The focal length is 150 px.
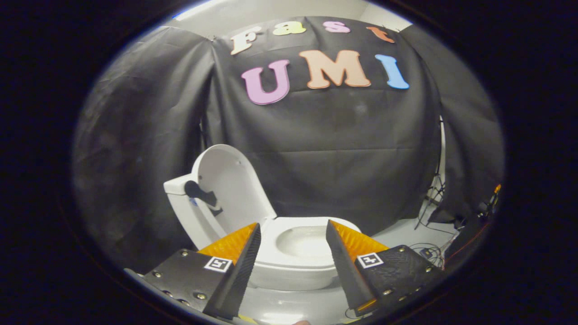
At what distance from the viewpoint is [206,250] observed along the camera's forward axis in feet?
0.261

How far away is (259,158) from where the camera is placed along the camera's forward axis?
0.892 meters

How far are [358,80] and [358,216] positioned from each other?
921 millimetres

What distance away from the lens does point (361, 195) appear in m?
0.773

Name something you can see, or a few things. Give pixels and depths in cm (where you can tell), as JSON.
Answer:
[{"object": "tank", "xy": [181, 198], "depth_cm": 31.9}, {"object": "pale floor", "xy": [397, 235], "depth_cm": 76.1}, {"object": "seat", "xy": [271, 245]}, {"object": "dark fitting", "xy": [201, 194], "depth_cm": 29.7}, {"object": "toilet lid", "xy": [230, 180], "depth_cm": 51.2}]

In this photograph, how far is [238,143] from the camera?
2.938ft

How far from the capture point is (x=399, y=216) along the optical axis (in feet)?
2.586

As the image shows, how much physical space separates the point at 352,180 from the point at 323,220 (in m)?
0.325

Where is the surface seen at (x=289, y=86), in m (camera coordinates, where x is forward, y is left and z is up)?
(0.734, 0.022, 0.540)

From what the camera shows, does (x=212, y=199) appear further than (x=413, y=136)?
No

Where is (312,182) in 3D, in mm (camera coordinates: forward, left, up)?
(835, -112, -92)

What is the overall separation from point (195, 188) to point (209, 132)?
666 millimetres

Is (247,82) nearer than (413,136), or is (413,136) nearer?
(413,136)

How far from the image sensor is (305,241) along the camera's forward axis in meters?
0.566

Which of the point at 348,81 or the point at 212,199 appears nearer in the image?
the point at 212,199

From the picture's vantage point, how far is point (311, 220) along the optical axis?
602 millimetres

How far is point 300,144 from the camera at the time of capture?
2.664 ft

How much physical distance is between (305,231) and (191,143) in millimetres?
786
